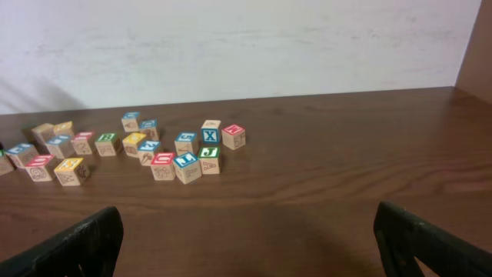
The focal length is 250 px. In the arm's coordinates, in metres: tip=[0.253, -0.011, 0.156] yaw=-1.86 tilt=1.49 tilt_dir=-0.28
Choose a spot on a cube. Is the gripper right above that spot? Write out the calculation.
Cube: at (161, 164)
Going straight down, the gripper lands: below the image
Offset right in the image ~ -0.130 m
Offset up in the image ~ 0.226 m
Image right, in the arm's axes = (cos(yaw), sin(yaw)) = (cos(-1.86), sin(-1.86)) = (-0.285, -0.958)
Image up, in the arm's axes = (-sin(yaw), cos(yaw)) = (0.958, -0.285)
Move = offset right * image right + offset up * image up = -0.130 * (-0.285, -0.958) + 0.226 * (0.958, -0.285) = (0.254, 0.060) m
New position = tip + move = (0.253, -0.011) + (0.254, 0.060) = (0.507, 0.049) m
Length of the move = sqrt(0.254**2 + 0.060**2) = 0.261 m
Lined up (within 0.02 m)? 0.261 >= 0.02, so no
